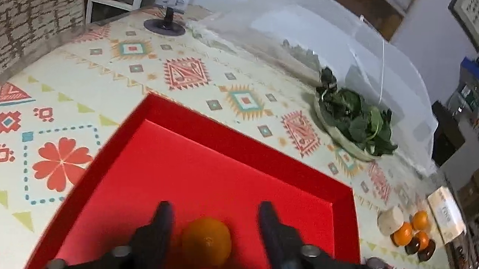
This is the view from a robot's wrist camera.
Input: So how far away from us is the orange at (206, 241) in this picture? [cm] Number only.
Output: 12.7
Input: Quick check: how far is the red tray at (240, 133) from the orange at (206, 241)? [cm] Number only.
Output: 10.6
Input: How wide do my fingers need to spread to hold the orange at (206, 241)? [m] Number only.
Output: 0.033
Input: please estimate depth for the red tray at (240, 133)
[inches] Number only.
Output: 8.0
